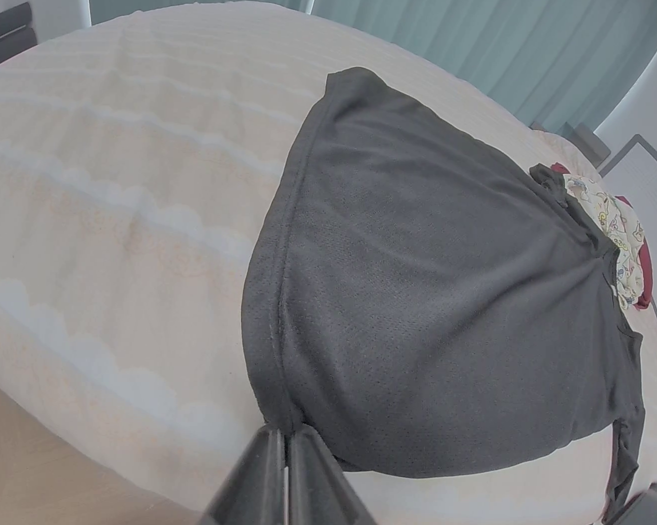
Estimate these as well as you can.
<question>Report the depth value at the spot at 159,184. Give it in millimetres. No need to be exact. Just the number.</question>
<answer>129</answer>
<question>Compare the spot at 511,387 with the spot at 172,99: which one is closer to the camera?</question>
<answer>spot at 511,387</answer>
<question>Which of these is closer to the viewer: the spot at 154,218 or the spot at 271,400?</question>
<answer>spot at 271,400</answer>
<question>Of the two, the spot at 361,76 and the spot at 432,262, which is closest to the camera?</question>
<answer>spot at 432,262</answer>
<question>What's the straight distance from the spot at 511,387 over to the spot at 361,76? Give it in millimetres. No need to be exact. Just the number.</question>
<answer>340</answer>
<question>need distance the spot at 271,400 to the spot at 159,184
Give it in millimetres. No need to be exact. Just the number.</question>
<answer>132</answer>
